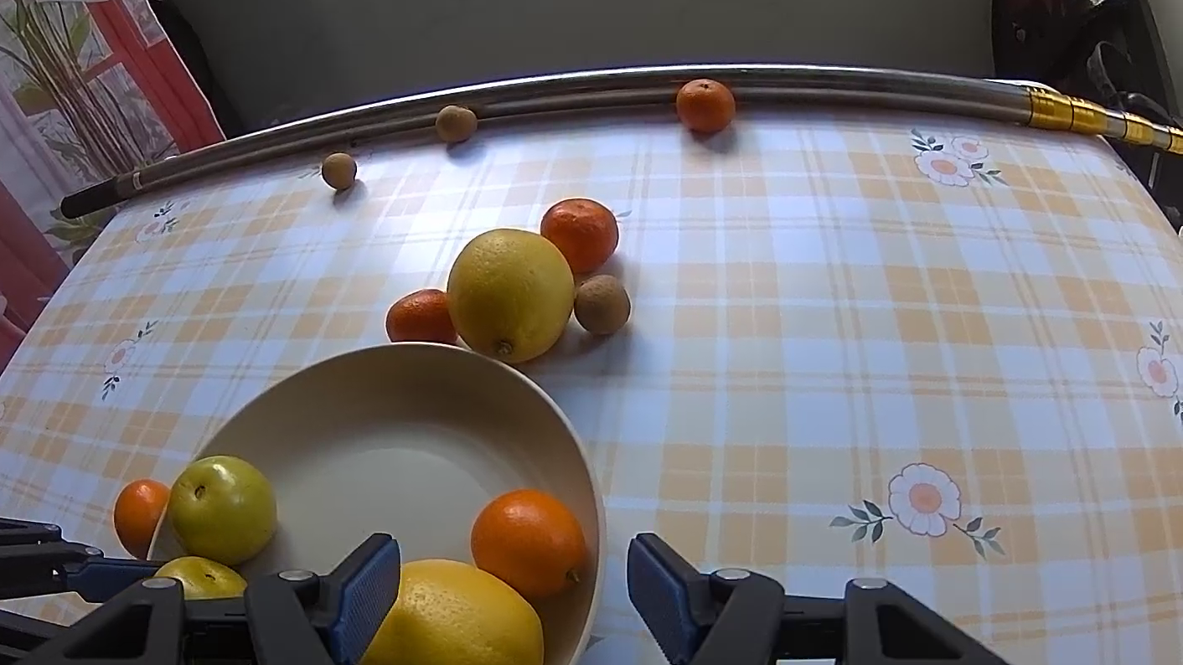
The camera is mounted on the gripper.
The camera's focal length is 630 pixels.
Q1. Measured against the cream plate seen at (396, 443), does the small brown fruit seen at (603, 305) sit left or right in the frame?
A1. right

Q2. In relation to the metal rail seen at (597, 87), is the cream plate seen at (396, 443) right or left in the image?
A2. left

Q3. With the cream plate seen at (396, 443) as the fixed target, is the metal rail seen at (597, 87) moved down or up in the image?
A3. down

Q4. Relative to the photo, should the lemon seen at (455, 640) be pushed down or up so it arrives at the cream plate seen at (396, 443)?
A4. up

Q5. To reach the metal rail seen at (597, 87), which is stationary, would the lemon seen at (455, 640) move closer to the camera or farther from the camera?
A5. farther

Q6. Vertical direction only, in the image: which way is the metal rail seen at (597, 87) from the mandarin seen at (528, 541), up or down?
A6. up

